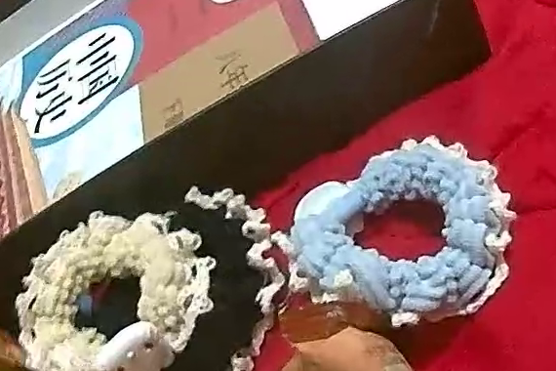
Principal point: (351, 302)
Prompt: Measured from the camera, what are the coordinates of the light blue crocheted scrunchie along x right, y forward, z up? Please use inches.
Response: [0.9, 7.3, -0.4]

